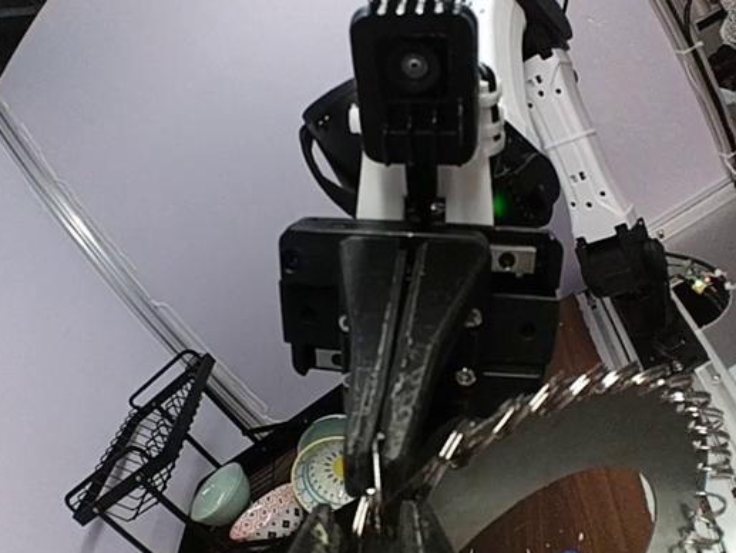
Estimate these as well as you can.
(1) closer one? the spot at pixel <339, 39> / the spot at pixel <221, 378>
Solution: spot at pixel <339, 39>
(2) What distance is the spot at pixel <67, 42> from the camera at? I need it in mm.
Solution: 672
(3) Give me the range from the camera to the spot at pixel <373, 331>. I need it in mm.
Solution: 120
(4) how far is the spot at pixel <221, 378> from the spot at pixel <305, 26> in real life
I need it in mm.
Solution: 691
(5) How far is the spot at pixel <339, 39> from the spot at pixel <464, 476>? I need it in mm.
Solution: 646
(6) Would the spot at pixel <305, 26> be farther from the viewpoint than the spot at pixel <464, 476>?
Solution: yes
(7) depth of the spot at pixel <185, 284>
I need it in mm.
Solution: 870
